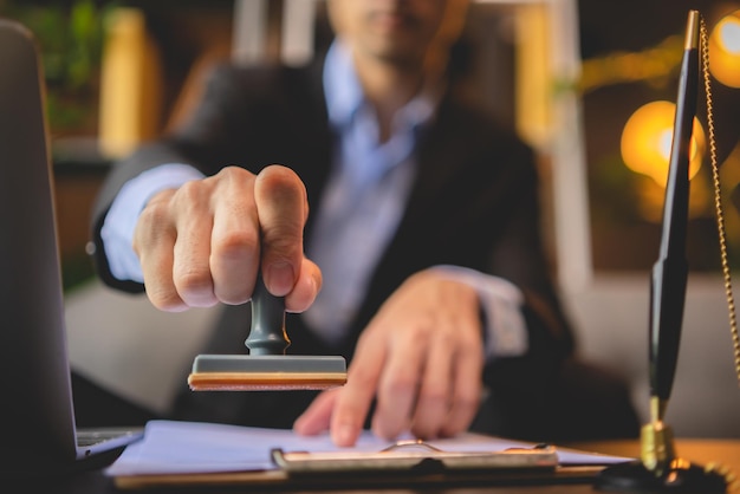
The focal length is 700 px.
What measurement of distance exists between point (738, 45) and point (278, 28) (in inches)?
42.7

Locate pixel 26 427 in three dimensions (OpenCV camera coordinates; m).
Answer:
(-0.13, 0.07, 0.26)

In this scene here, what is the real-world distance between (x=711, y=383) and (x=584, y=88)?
66 cm

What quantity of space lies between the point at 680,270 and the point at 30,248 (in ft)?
0.80

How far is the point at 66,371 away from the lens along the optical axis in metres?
0.26

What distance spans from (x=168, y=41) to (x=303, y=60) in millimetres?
331

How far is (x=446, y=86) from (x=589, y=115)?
0.54 m

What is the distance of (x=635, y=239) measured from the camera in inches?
61.5

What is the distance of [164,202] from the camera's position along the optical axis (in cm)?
28

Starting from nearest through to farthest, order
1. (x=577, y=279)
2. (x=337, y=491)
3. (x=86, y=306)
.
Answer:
(x=337, y=491) → (x=86, y=306) → (x=577, y=279)

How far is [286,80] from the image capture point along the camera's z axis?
0.98 m

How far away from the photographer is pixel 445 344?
451mm

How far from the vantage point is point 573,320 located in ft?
3.54

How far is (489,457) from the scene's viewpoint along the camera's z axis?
26 cm

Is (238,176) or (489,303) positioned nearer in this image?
(238,176)

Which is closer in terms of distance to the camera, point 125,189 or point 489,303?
point 125,189

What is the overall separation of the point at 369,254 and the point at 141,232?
0.62 meters

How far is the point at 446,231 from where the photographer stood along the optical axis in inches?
35.8

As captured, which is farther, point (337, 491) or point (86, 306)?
point (86, 306)

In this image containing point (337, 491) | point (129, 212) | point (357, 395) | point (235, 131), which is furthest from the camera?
point (235, 131)

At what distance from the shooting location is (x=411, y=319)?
464 mm

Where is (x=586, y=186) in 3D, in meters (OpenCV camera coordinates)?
(0.47, -0.13, 1.52)

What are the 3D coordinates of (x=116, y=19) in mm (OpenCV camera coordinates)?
(-533, -479, 1475)
